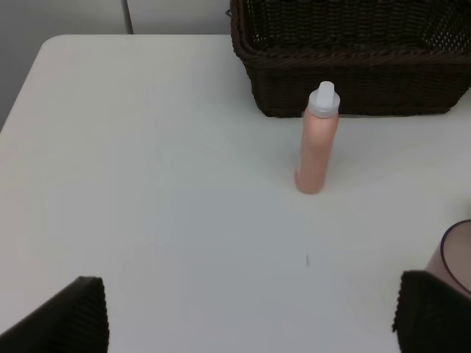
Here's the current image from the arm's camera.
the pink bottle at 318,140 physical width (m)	0.029
